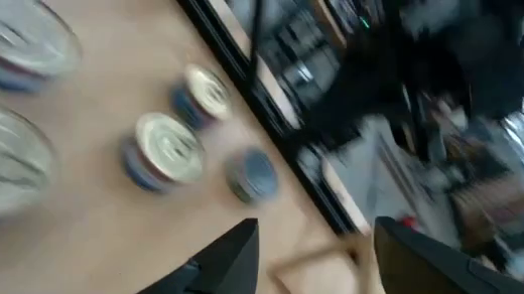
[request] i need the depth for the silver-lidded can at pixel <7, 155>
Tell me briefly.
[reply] Estimated at 233 millimetres.
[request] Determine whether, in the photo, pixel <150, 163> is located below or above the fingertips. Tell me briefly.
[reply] In the photo, pixel <150, 163> is above the fingertips.
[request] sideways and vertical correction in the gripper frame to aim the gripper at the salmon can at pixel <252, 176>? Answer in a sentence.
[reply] Shift 50 millimetres to the left and 109 millimetres down.
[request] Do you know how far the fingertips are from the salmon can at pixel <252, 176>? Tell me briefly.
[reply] approx 379 millimetres
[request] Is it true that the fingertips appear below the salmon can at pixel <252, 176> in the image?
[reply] Yes.
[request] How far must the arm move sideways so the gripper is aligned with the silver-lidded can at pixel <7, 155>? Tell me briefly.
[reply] 206 millimetres to the left, roughly.
